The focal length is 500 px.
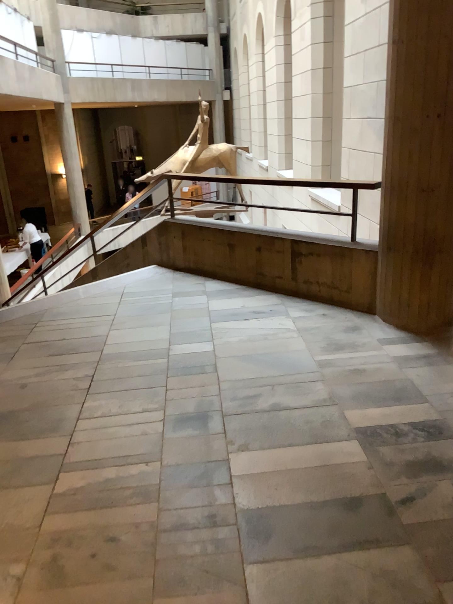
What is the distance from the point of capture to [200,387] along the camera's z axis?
9.37 feet

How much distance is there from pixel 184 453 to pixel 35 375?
1327 millimetres

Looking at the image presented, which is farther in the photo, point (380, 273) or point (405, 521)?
point (380, 273)

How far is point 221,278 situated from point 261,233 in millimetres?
647

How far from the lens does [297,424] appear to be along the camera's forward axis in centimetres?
244

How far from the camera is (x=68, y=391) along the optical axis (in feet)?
9.53

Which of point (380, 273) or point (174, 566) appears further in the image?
point (380, 273)

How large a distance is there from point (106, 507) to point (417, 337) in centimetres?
220

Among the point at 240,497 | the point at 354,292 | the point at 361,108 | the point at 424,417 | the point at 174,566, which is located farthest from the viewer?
the point at 354,292

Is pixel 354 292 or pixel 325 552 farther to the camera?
pixel 354 292

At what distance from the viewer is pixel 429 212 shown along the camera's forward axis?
304 centimetres

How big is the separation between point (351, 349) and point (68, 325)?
2.12 meters

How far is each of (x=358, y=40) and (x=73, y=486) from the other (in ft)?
10.2

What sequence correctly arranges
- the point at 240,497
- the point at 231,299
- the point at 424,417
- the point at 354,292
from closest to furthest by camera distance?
the point at 240,497
the point at 424,417
the point at 354,292
the point at 231,299

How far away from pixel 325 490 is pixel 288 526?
0.80 ft

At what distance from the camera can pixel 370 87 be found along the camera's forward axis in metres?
3.19

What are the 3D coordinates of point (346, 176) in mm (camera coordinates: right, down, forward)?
(858, -838, 3566)

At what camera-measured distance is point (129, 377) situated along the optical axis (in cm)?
302

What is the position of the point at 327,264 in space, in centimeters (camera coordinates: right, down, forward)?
(79, -24, 387)

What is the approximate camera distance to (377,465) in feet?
6.96

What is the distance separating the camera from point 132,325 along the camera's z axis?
3779mm

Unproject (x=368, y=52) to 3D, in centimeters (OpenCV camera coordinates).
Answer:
(90, -153, 318)

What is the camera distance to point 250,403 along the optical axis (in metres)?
2.65
